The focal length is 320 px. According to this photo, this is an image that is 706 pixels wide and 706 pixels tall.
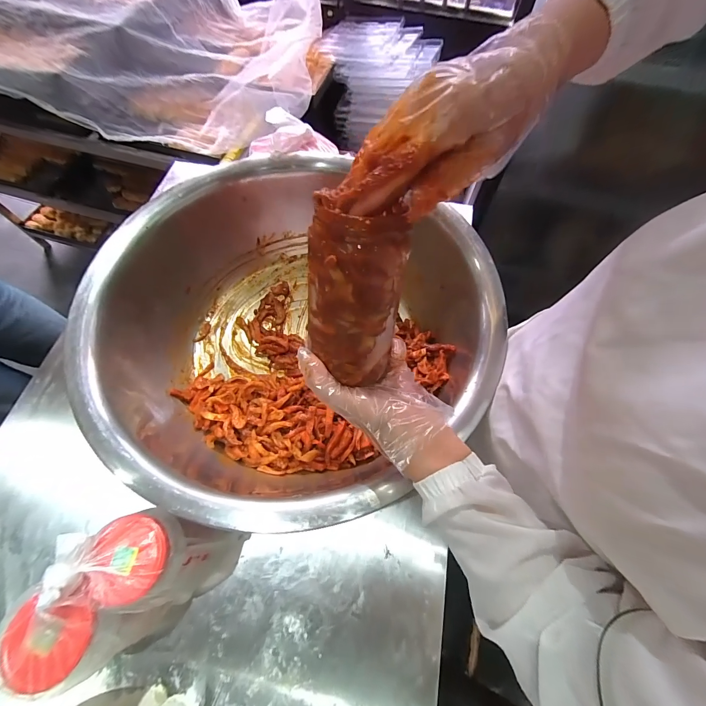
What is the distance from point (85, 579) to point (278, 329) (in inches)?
17.75

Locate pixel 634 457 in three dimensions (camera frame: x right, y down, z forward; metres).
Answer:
(0.157, 0.059, 0.178)

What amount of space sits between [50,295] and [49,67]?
46.60 inches

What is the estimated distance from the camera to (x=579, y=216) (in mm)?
887

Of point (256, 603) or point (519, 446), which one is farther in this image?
point (256, 603)

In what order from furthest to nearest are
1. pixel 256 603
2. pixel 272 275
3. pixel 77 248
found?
pixel 77 248 → pixel 272 275 → pixel 256 603

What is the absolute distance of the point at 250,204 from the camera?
634 mm

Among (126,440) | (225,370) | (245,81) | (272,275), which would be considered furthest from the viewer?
(245,81)

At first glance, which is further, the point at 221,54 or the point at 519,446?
the point at 221,54

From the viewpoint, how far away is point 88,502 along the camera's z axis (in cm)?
56.3

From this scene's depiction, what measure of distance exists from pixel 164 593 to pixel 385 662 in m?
0.323

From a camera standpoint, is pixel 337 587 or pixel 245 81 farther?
pixel 245 81

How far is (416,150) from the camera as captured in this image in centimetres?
20.1

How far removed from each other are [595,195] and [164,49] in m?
1.275

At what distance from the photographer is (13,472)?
1.763 feet

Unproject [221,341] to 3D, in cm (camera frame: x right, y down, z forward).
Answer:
(-26.7, -2.4, 64.4)

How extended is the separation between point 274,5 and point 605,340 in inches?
58.71

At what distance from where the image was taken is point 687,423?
157mm

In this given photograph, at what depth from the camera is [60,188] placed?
52.61 inches

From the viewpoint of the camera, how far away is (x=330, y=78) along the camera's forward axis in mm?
1028

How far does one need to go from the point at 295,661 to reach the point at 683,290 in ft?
1.954

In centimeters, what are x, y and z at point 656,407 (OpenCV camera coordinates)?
(16.5, 2.9, 17.4)

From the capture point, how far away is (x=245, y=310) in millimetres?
681
